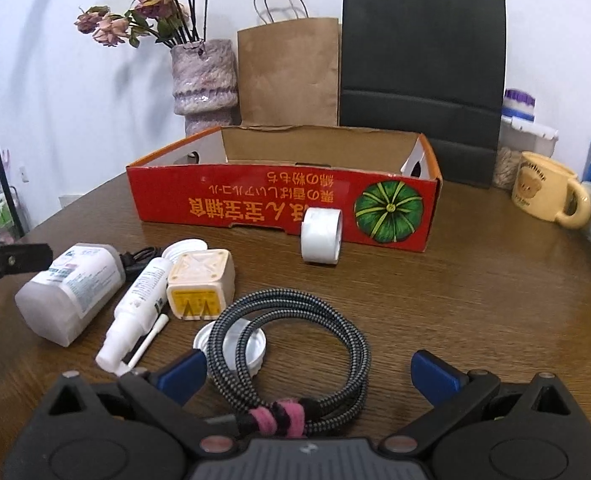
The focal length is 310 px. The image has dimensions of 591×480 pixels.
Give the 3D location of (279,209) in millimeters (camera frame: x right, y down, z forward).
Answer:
(-15, -28, 293)

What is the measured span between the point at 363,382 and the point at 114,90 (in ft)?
3.19

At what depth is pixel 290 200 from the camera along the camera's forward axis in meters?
0.28

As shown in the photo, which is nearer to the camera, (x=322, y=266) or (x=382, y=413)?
(x=382, y=413)

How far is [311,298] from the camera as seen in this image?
0.18 metres

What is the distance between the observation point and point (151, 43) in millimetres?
631

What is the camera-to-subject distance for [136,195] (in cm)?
33.8

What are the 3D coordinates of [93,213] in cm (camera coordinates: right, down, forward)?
(-30.9, -5.0, 40.8)

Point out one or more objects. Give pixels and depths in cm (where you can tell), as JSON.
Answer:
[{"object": "case", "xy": [71, 288], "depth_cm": 18.1}, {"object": "white lid", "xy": [231, 345]}, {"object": "box", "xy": [284, 201], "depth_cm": 28.7}, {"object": "coiled braided cable", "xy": [309, 341]}]

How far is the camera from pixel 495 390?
0.226 ft

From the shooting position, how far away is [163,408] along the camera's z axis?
0.06m

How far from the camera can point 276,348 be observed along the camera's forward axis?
18.5cm

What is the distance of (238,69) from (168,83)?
0.24 m

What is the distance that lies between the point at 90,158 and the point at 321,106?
848 millimetres

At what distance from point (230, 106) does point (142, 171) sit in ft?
1.07

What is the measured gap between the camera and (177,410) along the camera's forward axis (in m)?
0.06

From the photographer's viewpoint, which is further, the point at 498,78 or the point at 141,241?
the point at 498,78

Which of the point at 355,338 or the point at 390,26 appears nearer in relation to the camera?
the point at 355,338
